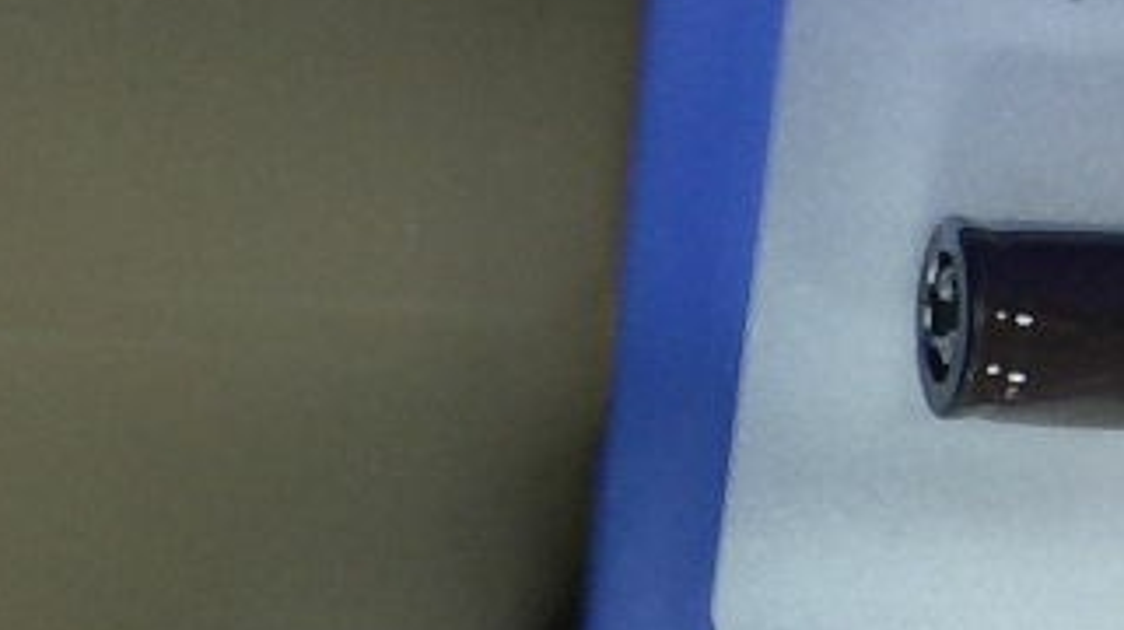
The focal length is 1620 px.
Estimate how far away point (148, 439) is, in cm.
27.3
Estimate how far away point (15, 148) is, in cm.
26.1
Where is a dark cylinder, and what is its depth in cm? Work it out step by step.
Location: (1045, 323)
Edge pixels: (1103, 424), (1114, 231)
Apparent size = sqrt((1114 - 1103)^2 + (424 - 231)^2) = 193 px
Real size ≈ 2.8 cm
Depth = focal length * real size / apparent size = 1620 * 2.8 / 193 = 23.5 cm
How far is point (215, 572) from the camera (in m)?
0.28
